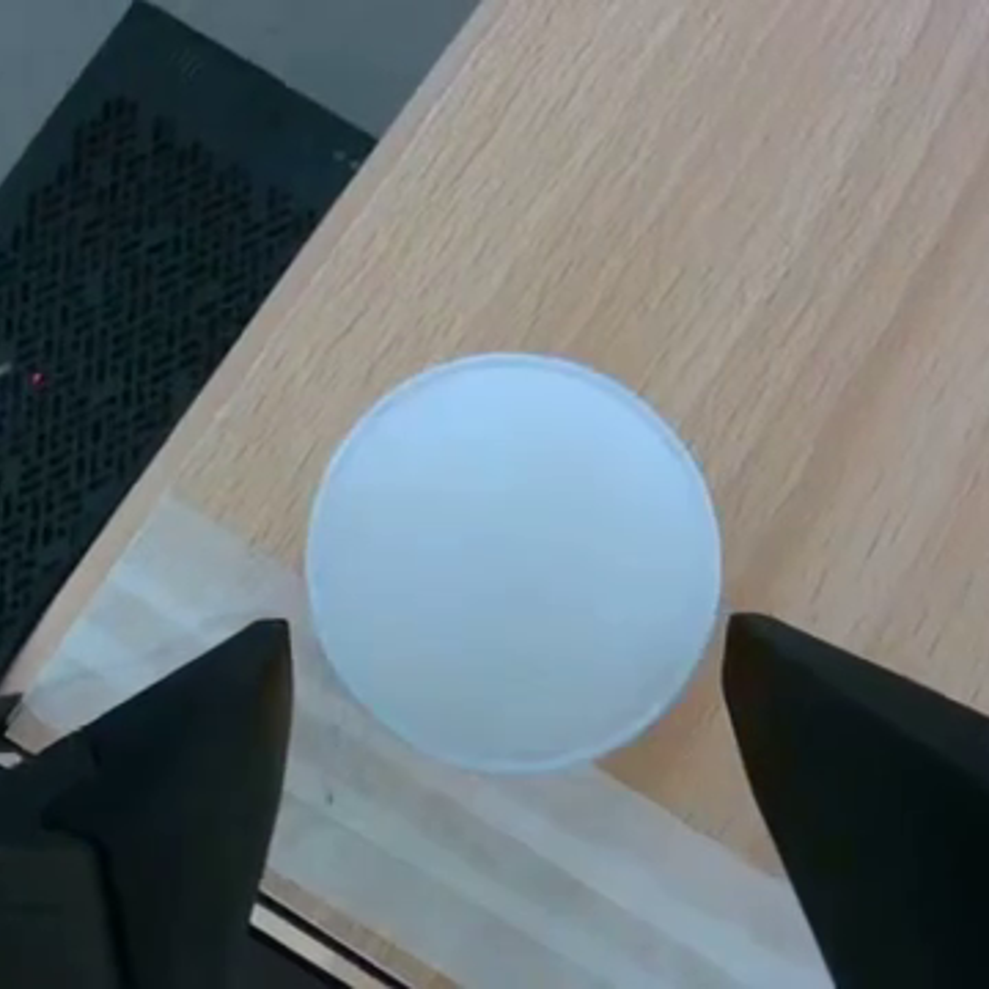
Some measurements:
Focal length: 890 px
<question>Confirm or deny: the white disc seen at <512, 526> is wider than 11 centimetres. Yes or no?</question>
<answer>no</answer>
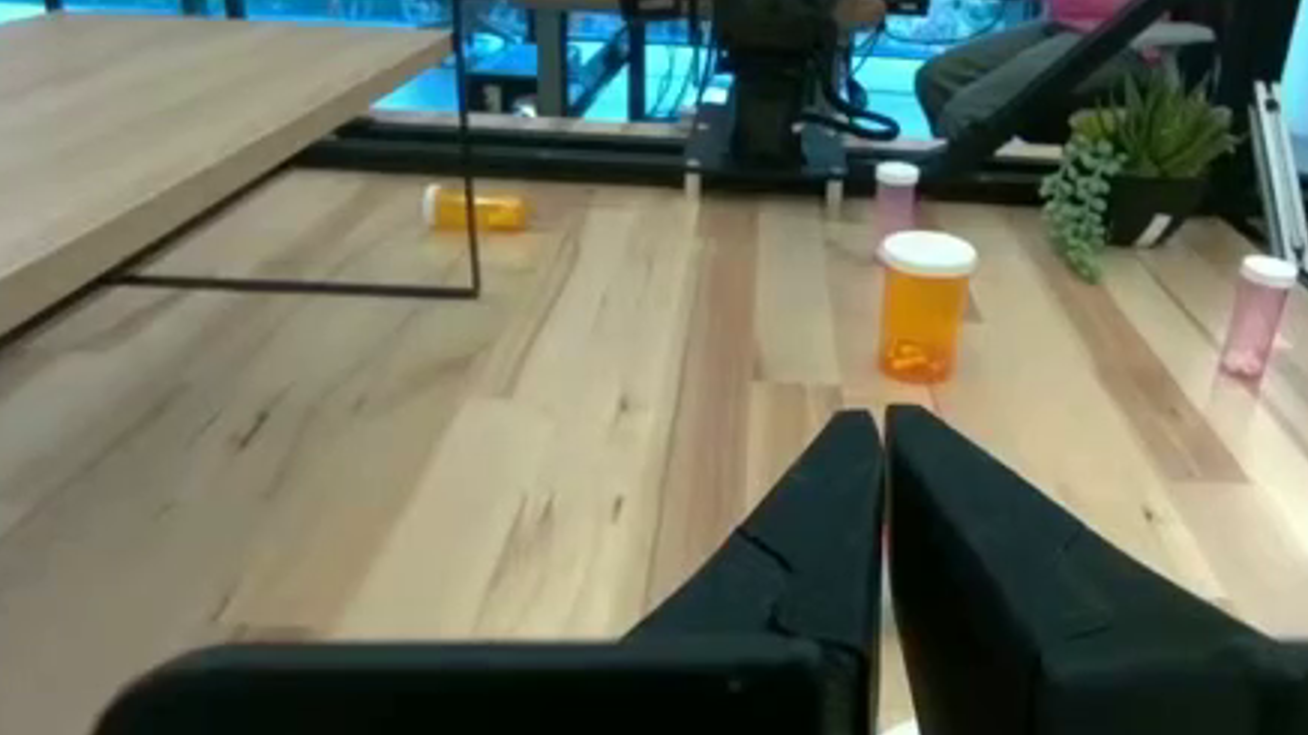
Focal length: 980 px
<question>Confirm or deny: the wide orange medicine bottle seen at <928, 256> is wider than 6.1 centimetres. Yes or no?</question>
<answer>no</answer>
